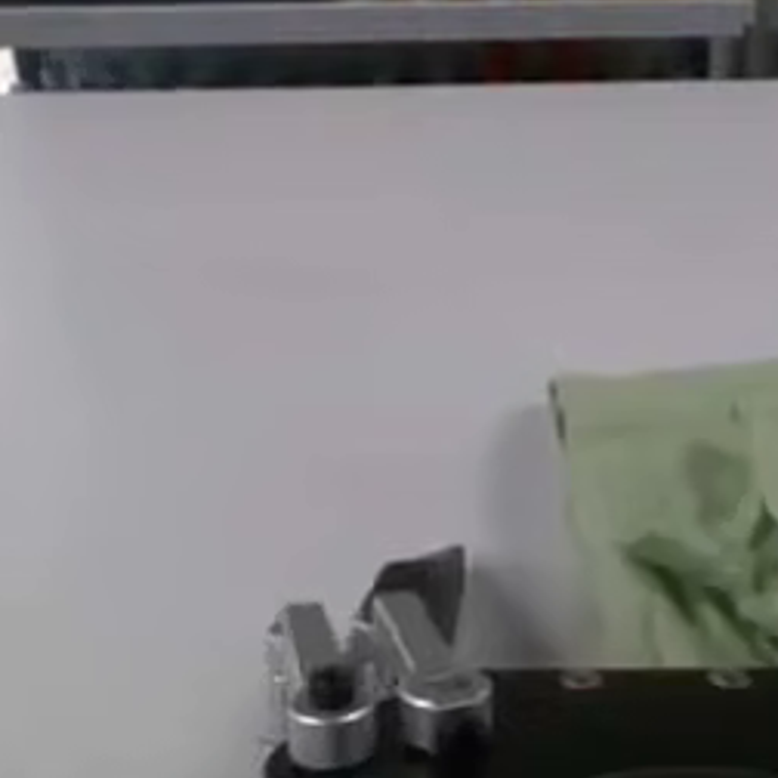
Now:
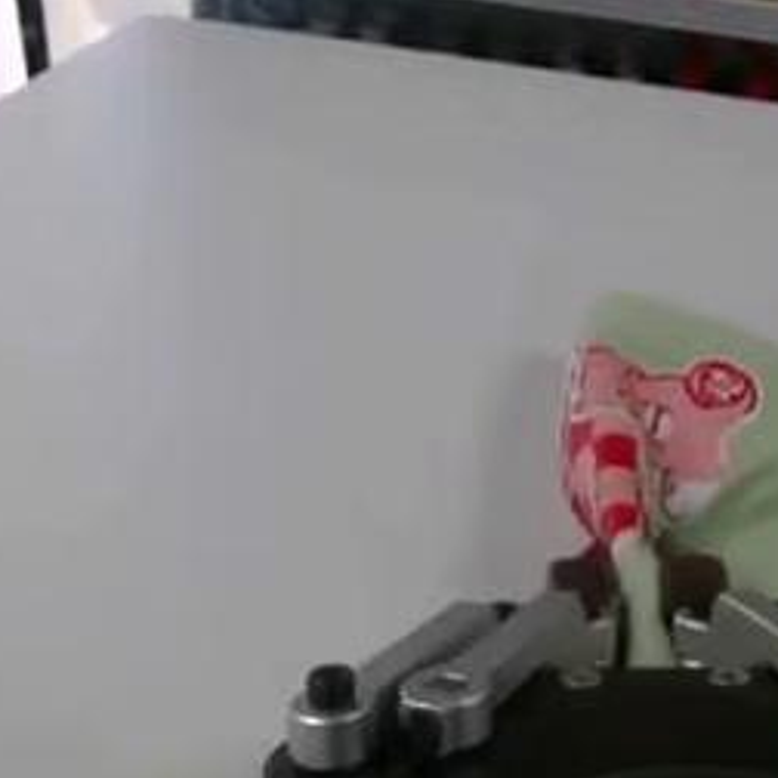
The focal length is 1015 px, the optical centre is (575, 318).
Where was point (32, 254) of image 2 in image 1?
out of view
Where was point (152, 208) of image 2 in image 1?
out of view
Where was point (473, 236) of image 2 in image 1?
[79, 247]
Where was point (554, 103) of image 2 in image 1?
[213, 119]
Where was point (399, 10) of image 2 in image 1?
[216, 67]
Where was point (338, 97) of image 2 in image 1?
out of view
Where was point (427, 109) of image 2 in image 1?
[80, 143]
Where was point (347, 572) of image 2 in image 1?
out of view
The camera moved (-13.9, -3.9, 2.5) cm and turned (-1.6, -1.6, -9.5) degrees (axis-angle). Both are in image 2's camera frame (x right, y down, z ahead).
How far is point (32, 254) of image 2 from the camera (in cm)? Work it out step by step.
In image 1: out of view, so can't triangulate
Estimated depth ≈ 33.1 cm
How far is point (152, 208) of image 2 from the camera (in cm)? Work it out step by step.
In image 1: out of view, so can't triangulate
Estimated depth ≈ 36.4 cm
